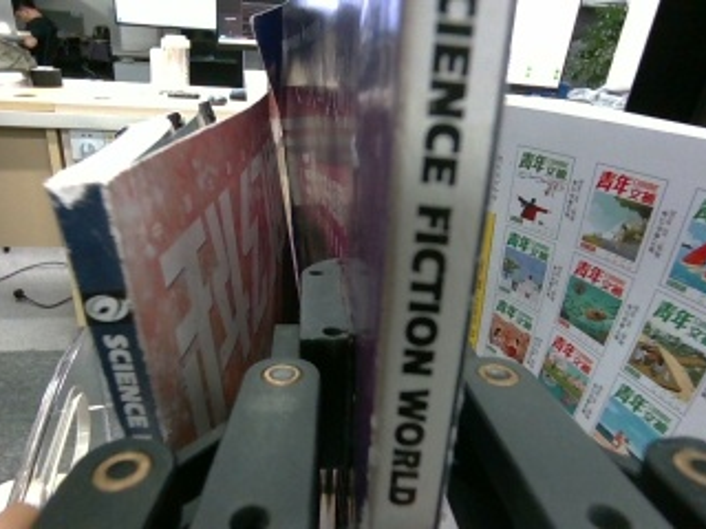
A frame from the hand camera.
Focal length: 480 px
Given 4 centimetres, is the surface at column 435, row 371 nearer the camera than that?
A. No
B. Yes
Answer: A.
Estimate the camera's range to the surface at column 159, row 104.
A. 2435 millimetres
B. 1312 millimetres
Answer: B.
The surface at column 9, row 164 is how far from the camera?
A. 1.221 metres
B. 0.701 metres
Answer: A.
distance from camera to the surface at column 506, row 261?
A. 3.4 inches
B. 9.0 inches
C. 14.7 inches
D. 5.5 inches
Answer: B.
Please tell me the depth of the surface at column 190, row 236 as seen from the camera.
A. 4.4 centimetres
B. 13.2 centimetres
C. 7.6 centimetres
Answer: C.
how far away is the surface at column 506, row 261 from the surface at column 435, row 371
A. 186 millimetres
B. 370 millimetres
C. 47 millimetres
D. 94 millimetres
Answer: A.
